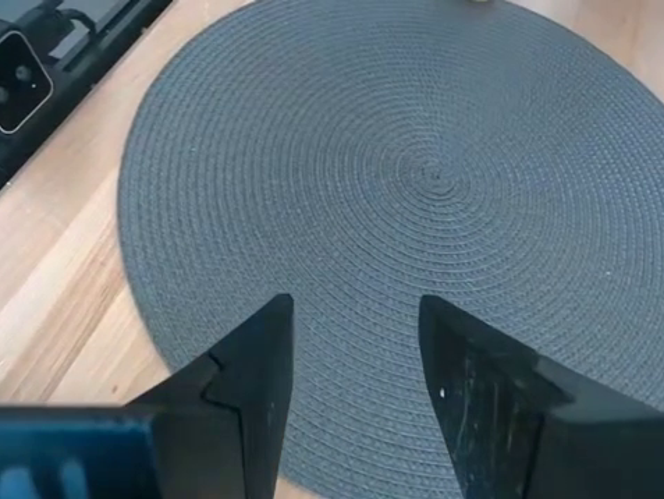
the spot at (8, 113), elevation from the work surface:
2.6 centimetres
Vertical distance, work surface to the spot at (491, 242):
0.0 centimetres
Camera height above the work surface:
22.5 centimetres
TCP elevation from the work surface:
12.0 centimetres
